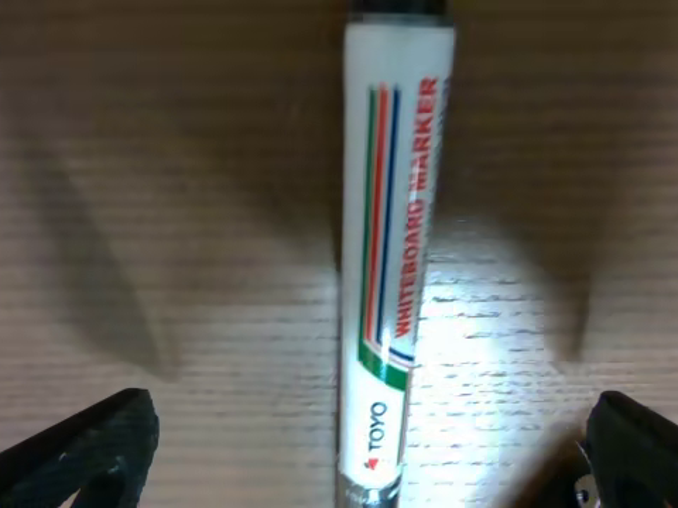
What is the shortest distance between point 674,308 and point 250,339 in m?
0.093

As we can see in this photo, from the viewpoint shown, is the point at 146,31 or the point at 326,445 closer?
the point at 146,31

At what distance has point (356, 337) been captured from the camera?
8.4 centimetres

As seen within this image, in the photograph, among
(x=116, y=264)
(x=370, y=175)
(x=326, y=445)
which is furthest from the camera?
(x=326, y=445)

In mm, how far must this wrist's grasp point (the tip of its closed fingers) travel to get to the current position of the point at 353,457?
10

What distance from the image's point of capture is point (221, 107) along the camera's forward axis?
8.1 centimetres

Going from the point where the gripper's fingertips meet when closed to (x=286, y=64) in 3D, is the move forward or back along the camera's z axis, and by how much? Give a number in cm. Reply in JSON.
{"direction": "back", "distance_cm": 1.8}

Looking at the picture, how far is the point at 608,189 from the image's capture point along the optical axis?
8.4cm

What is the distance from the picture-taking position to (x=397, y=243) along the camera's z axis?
74 mm

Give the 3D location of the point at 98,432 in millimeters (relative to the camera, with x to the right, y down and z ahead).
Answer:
(-42, 31, 82)

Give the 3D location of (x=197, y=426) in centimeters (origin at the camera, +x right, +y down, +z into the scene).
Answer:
(-3.4, 4.2, 11.4)

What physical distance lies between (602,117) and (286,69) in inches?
2.20

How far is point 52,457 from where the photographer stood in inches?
2.80

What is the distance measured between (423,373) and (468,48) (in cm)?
6.8

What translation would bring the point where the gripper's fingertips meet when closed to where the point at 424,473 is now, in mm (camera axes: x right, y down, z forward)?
(18, 24, 24)

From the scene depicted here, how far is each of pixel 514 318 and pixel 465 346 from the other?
0.012m

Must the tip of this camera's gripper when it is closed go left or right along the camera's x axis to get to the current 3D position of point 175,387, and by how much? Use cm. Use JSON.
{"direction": "left", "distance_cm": 4.3}

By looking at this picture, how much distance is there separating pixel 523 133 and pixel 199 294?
0.071m

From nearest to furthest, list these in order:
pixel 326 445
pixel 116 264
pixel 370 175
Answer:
pixel 370 175
pixel 116 264
pixel 326 445

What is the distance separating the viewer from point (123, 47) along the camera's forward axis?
77 millimetres

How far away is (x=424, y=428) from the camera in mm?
112

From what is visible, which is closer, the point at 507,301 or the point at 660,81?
the point at 660,81

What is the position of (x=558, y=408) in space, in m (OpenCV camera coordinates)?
(0.053, 0.038, 0.108)

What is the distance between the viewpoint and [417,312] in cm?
8.3

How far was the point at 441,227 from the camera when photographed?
0.089 m

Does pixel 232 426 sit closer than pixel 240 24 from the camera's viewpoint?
No
